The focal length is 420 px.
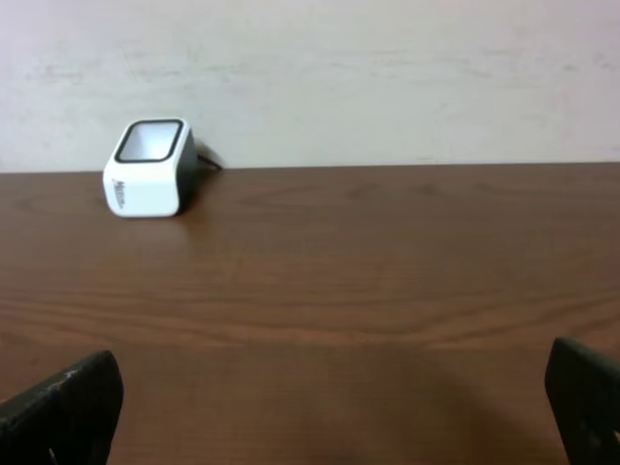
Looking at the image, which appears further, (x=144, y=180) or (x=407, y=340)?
(x=144, y=180)

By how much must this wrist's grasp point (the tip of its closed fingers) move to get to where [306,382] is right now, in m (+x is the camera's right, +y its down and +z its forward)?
(-0.005, 0.069, 0.195)

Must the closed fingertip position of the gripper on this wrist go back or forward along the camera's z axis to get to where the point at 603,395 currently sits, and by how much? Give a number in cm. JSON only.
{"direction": "back", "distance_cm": 2.1}

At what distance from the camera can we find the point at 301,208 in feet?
1.658

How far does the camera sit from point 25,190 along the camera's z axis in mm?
606

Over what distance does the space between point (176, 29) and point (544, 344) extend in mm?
528

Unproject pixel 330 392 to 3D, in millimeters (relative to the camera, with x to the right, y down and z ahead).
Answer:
(14, 107, 282)

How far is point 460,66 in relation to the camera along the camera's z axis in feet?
1.707

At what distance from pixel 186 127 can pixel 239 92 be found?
8.8cm

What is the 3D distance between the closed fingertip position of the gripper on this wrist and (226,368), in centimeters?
22.9

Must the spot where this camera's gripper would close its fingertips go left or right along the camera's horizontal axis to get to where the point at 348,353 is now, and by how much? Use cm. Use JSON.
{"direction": "right", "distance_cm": 2.5}

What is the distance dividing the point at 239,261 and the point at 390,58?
31.8 centimetres

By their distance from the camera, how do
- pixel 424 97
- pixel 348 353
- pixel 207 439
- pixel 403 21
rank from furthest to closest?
pixel 424 97 → pixel 403 21 → pixel 348 353 → pixel 207 439

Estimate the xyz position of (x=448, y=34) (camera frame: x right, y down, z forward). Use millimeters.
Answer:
(170, -242, 503)

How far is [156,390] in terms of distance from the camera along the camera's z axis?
0.962 feet

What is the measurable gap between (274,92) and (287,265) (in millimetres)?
265

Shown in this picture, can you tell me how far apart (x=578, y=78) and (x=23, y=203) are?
2.432ft

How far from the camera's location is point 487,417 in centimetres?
25.6

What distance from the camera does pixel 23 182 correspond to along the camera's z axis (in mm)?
629

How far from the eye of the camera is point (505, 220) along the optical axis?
1.491 feet

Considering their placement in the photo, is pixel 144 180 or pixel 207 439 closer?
pixel 207 439

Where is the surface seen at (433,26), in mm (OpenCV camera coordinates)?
(150, -250, 499)

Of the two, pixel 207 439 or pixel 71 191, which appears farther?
pixel 71 191

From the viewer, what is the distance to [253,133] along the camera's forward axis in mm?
591

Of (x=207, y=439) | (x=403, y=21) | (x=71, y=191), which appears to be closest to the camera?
(x=207, y=439)

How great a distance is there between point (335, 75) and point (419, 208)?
206mm

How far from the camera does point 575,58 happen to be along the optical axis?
1.656 feet
